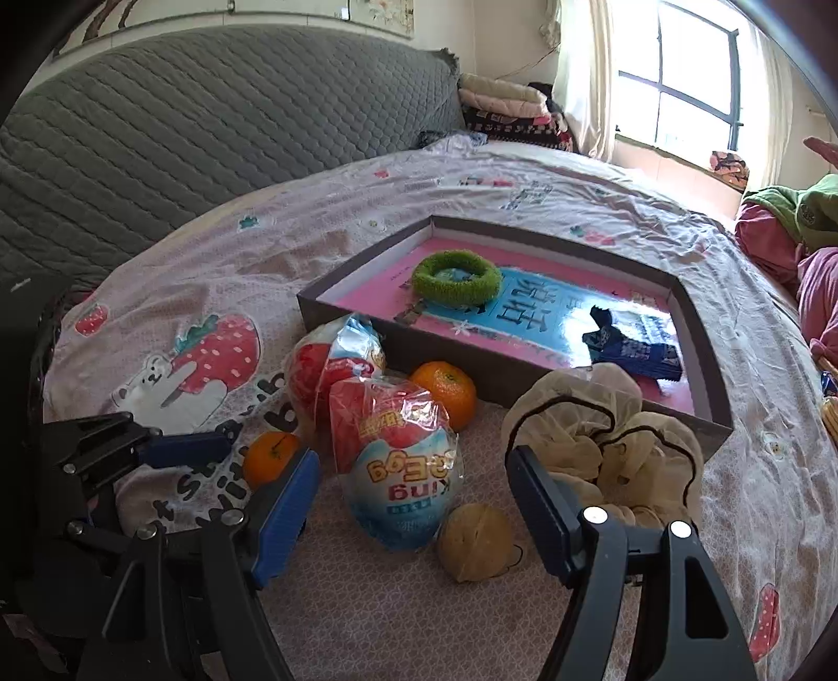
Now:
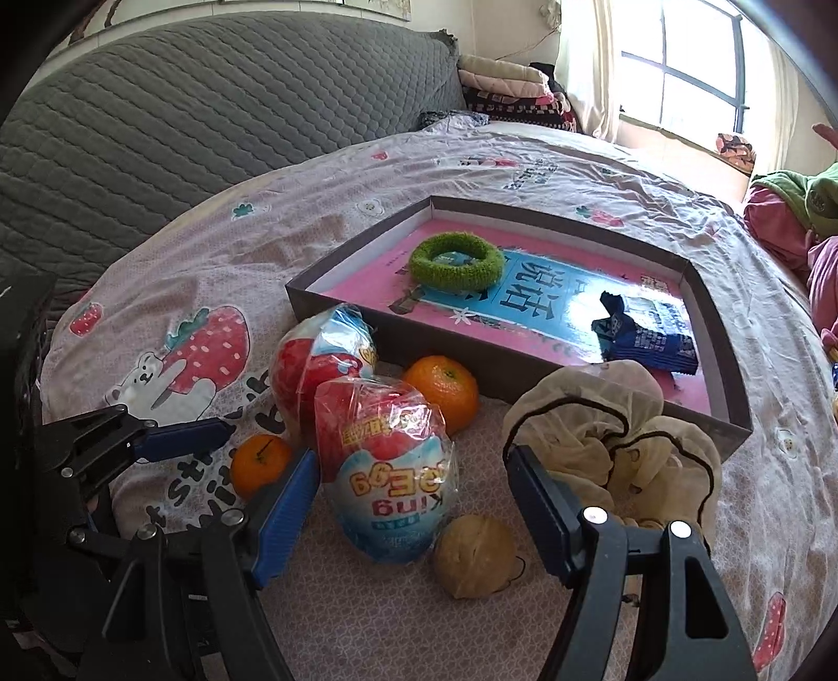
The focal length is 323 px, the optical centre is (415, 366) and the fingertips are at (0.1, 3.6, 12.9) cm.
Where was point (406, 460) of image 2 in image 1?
[419, 449]
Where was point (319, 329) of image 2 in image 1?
[336, 334]
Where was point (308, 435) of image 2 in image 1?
[322, 431]
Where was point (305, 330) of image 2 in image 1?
[321, 335]
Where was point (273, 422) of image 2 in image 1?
[283, 421]
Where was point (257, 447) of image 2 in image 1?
[271, 443]
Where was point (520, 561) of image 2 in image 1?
[518, 549]
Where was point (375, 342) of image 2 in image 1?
[384, 349]
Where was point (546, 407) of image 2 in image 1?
[541, 407]
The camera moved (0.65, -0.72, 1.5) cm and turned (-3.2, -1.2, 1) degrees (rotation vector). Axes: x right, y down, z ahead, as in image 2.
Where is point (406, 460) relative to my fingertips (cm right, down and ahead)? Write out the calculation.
In image 1: (419, 449)
Lens distortion: small
With the camera's turn undone = (419, 449) rotated by (3.2, 1.2, -1) degrees = (427, 430)
Shift in y = 430 − 460 = -30 px
Pixels from centre = 430 − 366 = 64 px
Depth = (focal length × move down − pixels from centre × move ahead) / shift = (323 × (-0.72) − 64 × 1.5) / (-30) = (-232.56 − 96) / (-30) = -328.56 / (-30) = 11.0 cm
Right of the camera = (x − centre x) × depth / focal length = (406 − 415) × 11.0 / 323 = -0.3 cm
Down from the camera = (y − centre y) × depth / focal length = (460 − 366) × 11.0 / 323 = 3.2 cm
From the fingertips = (right, down, depth) − fingertips = (-0.3, 3.2, 11.0) − (0.1, 3.6, 12.9) = (-0.4, -0.4, -1.9) cm
Is that point where the fingertips would close? yes
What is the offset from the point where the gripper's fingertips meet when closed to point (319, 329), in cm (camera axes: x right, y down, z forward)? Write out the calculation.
In image 1: (336, 334)
Lens distortion: small
With the camera's turn undone = (336, 334) rotated by (3.2, 1.2, -1) degrees = (342, 317)
Shift in x = 342 − 319 = 23 px
Pixels from centre = 342 − 415 = -73 px
Depth = (focal length × move right − pixels from centre × move ahead) / shift = (323 × 0.65 − (-73) × 1.5) / 23 = (209.95 − (-109.5)) / 23 = 319.45 / 23 = 13.9 cm
Right of the camera ≈ -4.3 cm
Down from the camera ≈ -1.7 cm
From the fingertips = (right, down, depth) − fingertips = (-4.3, -1.7, 13.9) − (0.1, 3.6, 12.9) = (-4.4, -5.3, 1.0) cm
Is that point where the fingertips would close? no
